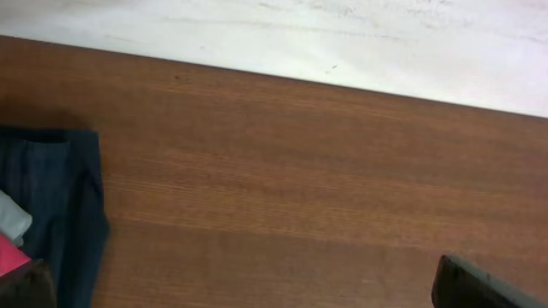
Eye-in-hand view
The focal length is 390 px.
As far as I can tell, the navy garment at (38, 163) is 28.2 centimeters from the camera.
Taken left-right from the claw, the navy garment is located 15.2 centimeters to the left.
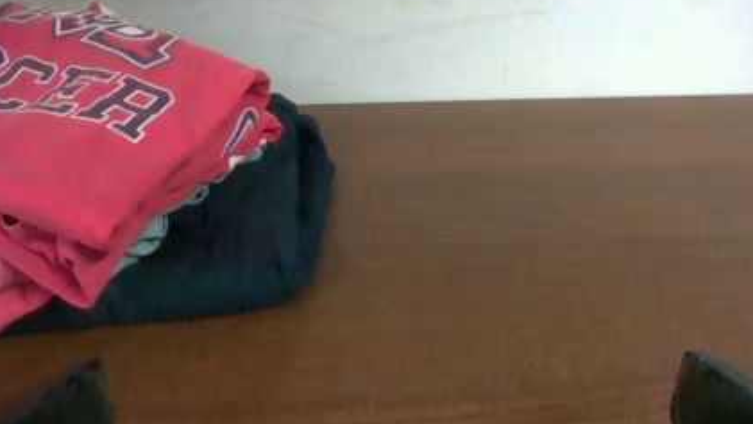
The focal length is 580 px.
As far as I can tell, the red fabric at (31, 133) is 29.0 centimeters from the camera.
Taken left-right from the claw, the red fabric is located 18.5 centimeters to the left.
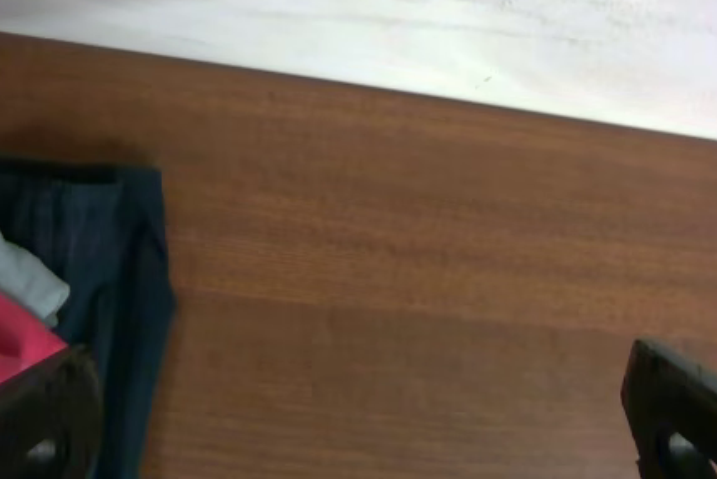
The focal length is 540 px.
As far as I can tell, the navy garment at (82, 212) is 28.3 centimeters from the camera.
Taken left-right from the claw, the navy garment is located 15.0 centimeters to the left.
